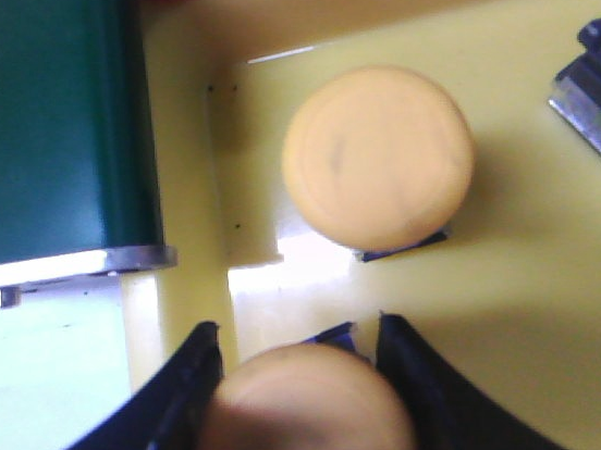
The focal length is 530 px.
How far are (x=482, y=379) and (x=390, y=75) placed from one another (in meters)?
0.107

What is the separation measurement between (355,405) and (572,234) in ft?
0.391

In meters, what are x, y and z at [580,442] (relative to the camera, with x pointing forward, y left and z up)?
(0.166, -0.085, -0.066)

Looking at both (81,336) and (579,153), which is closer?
(579,153)

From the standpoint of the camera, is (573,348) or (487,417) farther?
(573,348)

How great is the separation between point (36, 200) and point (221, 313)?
75mm

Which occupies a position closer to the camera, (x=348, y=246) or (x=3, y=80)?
(x=348, y=246)

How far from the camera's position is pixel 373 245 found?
113 millimetres

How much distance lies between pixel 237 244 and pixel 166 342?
0.044 meters

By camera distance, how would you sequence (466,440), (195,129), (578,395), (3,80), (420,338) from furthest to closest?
(195,129) > (578,395) > (3,80) > (420,338) > (466,440)

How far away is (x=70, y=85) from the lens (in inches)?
5.34

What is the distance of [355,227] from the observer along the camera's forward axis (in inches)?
4.42

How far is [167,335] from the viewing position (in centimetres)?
16.7

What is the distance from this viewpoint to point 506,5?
0.594 feet

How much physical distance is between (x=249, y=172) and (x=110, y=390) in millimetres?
96

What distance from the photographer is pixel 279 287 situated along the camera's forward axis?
18.9 centimetres

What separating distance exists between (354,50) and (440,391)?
0.458 feet

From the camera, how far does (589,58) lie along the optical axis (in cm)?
14.9

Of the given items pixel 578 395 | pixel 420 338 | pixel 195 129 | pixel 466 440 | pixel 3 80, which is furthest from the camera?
pixel 195 129

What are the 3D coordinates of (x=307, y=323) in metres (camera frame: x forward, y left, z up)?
(0.186, -0.002, -0.034)

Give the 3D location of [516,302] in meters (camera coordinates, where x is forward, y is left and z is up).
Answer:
(0.173, -0.069, -0.025)

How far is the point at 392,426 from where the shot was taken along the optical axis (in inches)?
3.33

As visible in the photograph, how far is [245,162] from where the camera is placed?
196 mm
